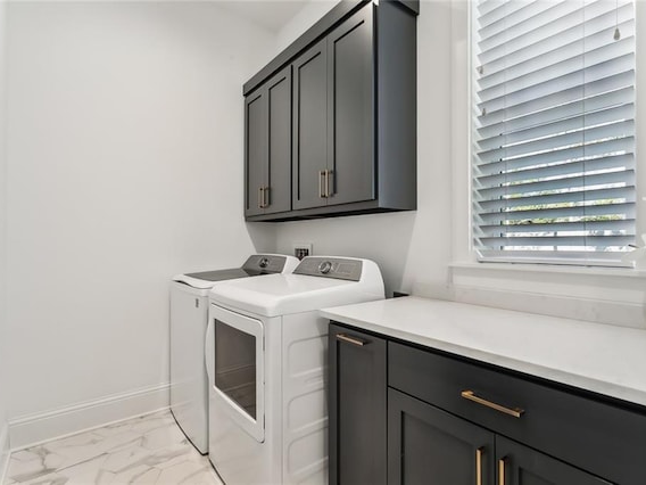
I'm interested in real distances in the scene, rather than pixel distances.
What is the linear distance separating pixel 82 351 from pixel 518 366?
7.68ft

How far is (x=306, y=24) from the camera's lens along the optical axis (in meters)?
2.57

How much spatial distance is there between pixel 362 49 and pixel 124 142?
5.20 feet

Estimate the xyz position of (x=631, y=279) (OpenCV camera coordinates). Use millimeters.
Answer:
(986, 118, 1122)

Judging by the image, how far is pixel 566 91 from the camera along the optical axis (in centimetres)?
128

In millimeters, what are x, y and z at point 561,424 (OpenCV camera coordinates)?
(520, 396, 770)

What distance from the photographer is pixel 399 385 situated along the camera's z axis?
1.14 m

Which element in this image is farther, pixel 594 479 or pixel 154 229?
pixel 154 229

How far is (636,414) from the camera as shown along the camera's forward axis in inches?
26.4

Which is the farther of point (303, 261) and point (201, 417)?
point (303, 261)

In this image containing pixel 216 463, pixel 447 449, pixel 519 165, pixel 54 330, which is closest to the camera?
pixel 447 449

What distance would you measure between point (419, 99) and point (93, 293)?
2.17m

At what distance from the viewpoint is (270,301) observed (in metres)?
1.39

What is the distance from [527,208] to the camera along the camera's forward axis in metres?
1.38

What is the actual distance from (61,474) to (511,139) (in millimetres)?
2568

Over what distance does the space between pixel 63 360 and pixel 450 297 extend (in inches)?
86.1

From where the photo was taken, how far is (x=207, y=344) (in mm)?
1782

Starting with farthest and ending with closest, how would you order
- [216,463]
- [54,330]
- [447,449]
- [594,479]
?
[54,330]
[216,463]
[447,449]
[594,479]

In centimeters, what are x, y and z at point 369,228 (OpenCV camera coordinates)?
(27, -8, 209)

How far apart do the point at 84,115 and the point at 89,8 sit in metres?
0.64

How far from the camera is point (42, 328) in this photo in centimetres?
205

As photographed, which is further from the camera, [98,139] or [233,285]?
[98,139]

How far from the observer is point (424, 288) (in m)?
1.76
